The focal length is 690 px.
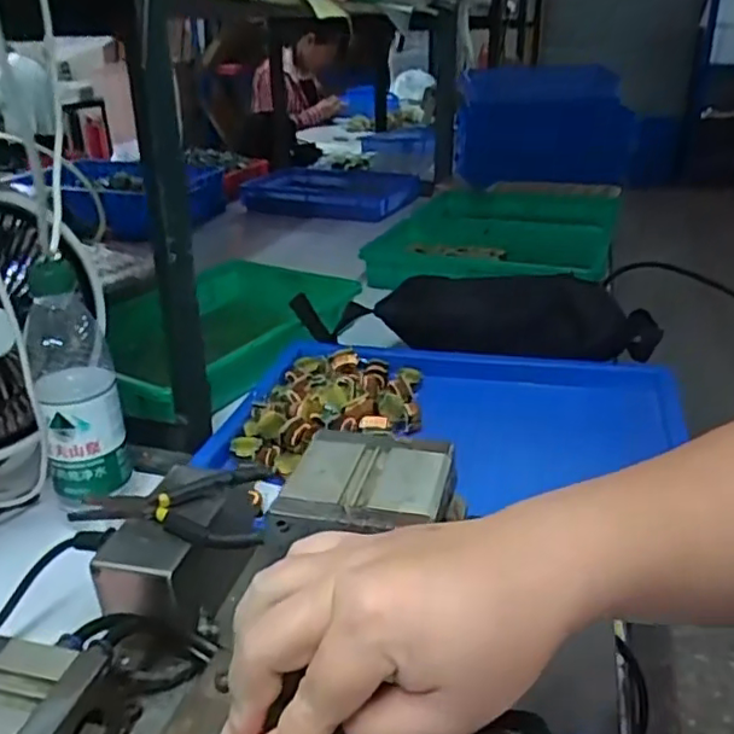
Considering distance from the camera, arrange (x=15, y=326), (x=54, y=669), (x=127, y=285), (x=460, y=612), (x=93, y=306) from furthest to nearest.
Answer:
(x=127, y=285) > (x=93, y=306) > (x=15, y=326) > (x=54, y=669) > (x=460, y=612)

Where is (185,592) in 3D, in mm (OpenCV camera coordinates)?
(-126, 156, 479)

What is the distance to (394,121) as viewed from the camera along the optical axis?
2.782 meters

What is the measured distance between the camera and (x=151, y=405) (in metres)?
0.681

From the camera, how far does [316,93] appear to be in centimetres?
256.8

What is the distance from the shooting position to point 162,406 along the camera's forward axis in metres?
0.677

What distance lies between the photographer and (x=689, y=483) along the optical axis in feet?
1.053

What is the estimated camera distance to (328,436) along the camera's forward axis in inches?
17.71

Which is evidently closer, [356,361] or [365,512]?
[365,512]

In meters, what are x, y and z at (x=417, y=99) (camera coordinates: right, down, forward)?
(0.193, -1.030, 2.664)

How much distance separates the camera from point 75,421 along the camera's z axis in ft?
1.758

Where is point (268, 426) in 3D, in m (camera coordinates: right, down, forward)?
(-0.095, 0.058, 0.666)

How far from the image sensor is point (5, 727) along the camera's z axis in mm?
287

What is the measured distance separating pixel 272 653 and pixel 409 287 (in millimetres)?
575

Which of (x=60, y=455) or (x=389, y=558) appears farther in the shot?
(x=60, y=455)

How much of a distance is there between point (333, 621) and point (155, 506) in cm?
21.3

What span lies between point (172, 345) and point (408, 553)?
40.5 cm

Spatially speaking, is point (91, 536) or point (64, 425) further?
point (64, 425)

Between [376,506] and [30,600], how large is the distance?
0.279m

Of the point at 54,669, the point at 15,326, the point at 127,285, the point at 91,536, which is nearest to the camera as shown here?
the point at 54,669

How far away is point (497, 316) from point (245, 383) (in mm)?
289

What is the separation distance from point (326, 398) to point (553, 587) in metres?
0.425

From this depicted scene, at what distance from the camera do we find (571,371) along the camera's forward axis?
754mm
